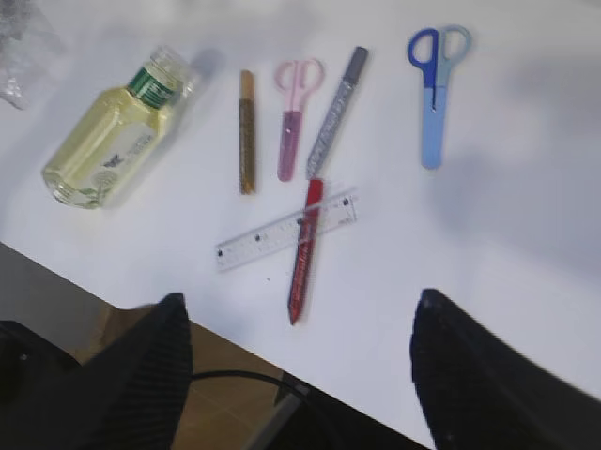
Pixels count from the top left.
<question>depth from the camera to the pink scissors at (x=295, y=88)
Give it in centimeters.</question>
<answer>I'd say 45.9 centimeters.</answer>
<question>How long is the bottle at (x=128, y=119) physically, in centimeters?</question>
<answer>20.7 centimeters, roughly.</answer>
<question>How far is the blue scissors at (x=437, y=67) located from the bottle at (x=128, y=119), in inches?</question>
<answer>Just about 12.6 inches.</answer>
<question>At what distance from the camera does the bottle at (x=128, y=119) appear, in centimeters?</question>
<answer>The bottle at (x=128, y=119) sits about 49.6 centimeters away.</answer>
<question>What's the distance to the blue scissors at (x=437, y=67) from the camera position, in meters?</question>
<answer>Around 0.390 meters.</answer>
